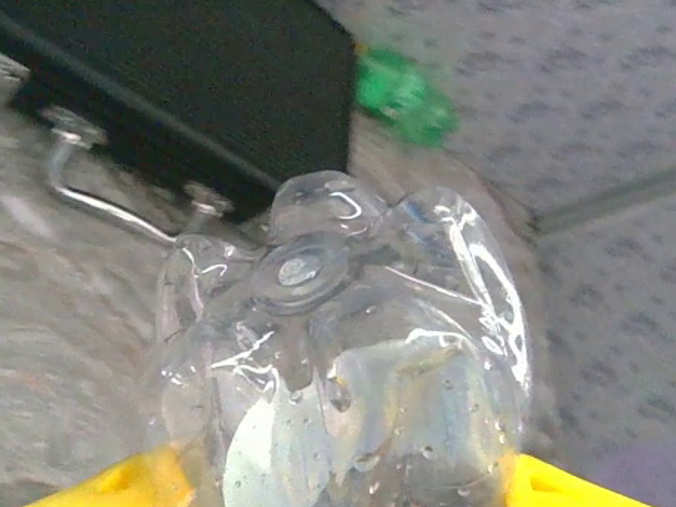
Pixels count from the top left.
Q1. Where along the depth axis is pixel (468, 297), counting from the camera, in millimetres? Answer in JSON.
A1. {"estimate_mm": 78}

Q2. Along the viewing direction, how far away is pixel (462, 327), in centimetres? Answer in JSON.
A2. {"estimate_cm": 7.4}

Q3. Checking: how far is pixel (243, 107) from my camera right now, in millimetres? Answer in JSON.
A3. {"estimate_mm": 391}

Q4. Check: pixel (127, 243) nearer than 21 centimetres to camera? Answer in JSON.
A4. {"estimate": false}

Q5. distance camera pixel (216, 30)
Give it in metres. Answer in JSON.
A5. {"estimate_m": 0.392}

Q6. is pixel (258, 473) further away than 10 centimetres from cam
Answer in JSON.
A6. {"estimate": false}

